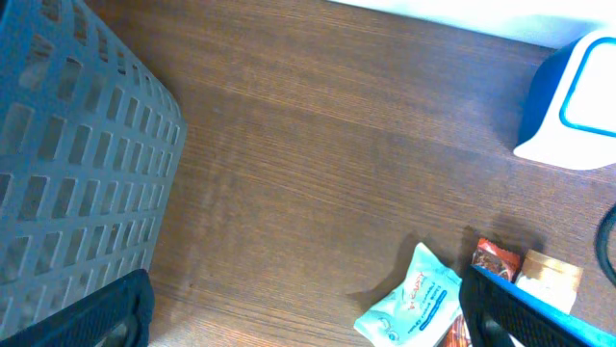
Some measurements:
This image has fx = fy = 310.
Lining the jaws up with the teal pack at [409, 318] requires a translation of eleven centimetres right and twenty-two centimetres down.
